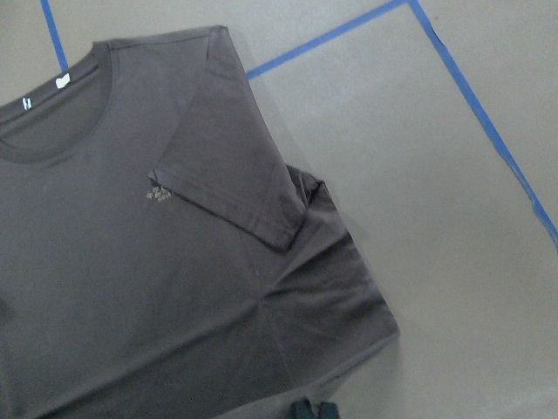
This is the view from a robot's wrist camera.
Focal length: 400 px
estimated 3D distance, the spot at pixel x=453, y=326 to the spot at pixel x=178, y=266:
26.3 cm
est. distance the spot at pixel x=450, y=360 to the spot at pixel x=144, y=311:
28.7 cm
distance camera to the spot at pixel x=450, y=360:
35.6 cm
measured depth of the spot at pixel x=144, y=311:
39.2 cm
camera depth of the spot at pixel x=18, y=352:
40.0 cm
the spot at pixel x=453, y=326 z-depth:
36.1 cm
